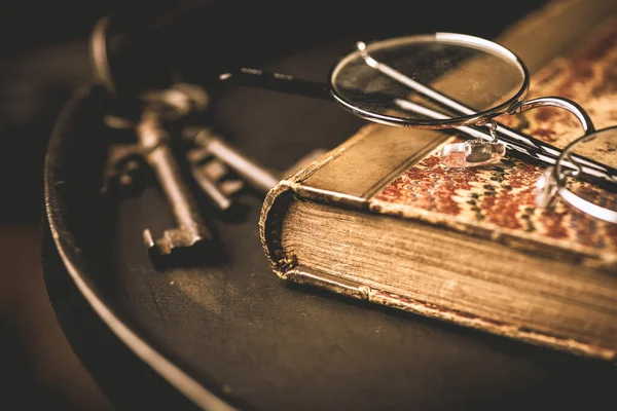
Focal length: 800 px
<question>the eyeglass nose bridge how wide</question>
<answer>The real-world width of the eyeglass nose bridge is close to 0.6 inches.</answer>
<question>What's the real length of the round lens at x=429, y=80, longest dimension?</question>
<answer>Judging from the image, the round lens at x=429, y=80 is about 1.9 inches long.</answer>
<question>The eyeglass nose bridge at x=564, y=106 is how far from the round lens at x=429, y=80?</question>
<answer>Taking depth into account, the round lens at x=429, y=80 and the eyeglass nose bridge at x=564, y=106 are 1.4 inches apart.</answer>
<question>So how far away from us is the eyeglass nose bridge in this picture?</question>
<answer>Seen from the camera, the eyeglass nose bridge lies at a depth of 6.8 inches.</answer>
